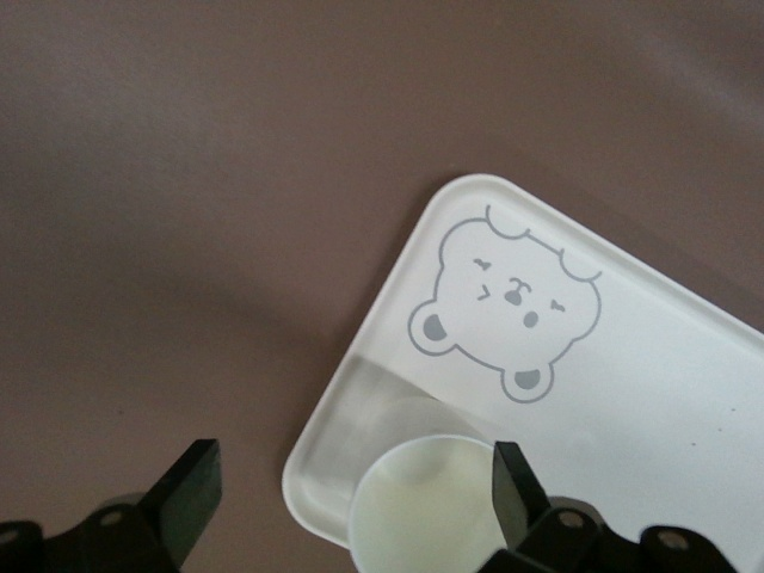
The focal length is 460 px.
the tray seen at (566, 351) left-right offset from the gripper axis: 11.5 cm right
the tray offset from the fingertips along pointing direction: 10.7 cm
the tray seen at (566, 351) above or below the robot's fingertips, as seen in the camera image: above
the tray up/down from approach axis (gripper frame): 1.8 cm up
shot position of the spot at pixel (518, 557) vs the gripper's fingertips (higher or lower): lower
